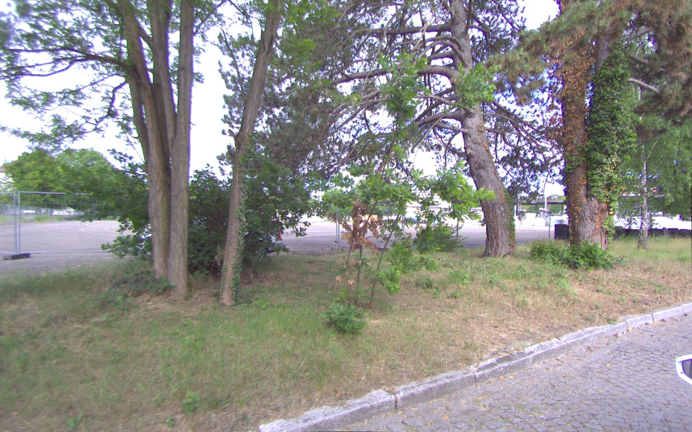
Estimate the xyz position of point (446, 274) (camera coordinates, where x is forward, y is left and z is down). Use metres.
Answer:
(6.93, -1.91, 1.05)

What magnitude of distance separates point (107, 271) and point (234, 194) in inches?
114

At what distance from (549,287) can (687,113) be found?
25.5ft

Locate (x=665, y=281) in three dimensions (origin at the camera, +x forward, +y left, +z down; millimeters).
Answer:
(7678, -6862, 1310)

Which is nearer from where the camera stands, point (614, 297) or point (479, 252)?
point (614, 297)

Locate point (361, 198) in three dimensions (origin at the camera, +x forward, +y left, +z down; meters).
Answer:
(4.67, -0.17, -0.25)

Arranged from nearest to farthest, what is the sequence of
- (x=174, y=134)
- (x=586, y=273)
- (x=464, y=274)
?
(x=174, y=134) < (x=464, y=274) < (x=586, y=273)

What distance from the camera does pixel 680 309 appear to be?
6.20 metres

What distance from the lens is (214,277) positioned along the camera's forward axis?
22.9ft

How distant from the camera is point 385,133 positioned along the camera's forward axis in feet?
14.0

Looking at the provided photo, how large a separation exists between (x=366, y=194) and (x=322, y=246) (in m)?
11.4

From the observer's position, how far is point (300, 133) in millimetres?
7305

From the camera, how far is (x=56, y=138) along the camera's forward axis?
24.5ft

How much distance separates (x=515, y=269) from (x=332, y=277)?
369 centimetres

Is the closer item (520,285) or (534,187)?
(520,285)

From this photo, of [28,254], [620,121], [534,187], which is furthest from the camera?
[534,187]

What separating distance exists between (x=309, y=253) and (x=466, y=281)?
7111mm

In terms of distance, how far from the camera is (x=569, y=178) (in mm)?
9393

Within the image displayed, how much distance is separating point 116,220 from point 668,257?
48.7ft

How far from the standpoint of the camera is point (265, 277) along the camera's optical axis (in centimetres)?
745

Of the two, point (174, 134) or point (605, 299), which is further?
point (605, 299)

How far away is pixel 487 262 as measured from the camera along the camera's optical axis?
8326mm

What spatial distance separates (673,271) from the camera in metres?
8.65
